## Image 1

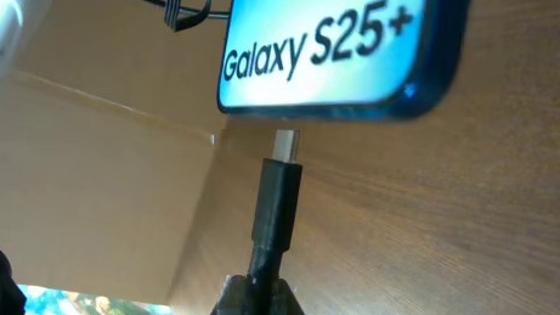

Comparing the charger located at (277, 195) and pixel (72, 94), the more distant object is pixel (72, 94).
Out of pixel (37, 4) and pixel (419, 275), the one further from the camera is pixel (419, 275).
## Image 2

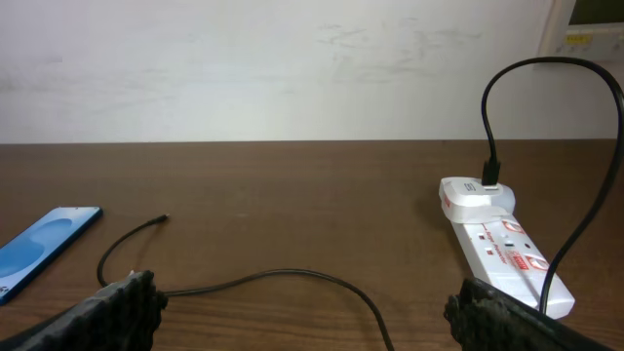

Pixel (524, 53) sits 0.522 m from the camera.
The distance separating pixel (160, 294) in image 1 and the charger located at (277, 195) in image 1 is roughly 0.923 m.
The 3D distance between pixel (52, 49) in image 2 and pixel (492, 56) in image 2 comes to 0.794 m.
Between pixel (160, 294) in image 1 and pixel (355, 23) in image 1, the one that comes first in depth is pixel (355, 23) in image 1.
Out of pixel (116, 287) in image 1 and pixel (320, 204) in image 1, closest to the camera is pixel (320, 204) in image 1.
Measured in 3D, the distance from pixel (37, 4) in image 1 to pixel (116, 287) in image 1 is 0.794 m.
